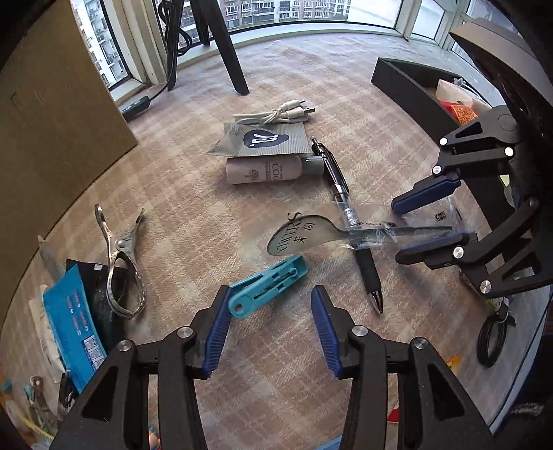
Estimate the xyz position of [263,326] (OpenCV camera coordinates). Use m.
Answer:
(-0.006, 0.056, 0.124)

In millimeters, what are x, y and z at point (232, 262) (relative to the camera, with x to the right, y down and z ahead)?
(-27, 18, 138)

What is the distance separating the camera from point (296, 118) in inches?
7.11

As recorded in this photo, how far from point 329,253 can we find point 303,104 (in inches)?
6.31

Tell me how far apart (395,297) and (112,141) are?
0.944 feet

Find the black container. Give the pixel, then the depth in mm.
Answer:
(408, 83), 173 mm

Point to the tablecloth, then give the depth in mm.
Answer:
(193,214), 150 mm

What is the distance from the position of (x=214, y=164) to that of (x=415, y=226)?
17.5 centimetres

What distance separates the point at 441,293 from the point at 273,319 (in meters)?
0.137

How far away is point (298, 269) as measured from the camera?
0.420 feet

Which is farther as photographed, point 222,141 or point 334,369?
point 222,141

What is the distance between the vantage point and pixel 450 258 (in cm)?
9.3

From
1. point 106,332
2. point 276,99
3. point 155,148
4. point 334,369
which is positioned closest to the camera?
point 334,369

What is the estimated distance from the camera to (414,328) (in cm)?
12.1

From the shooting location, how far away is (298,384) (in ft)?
0.363

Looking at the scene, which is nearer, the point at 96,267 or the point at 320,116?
the point at 96,267

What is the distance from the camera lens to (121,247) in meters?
0.118

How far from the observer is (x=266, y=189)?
15.7 cm

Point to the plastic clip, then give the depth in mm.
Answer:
[268,286], 115 mm

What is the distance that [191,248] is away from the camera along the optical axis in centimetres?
14.1

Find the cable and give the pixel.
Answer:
(277, 116)
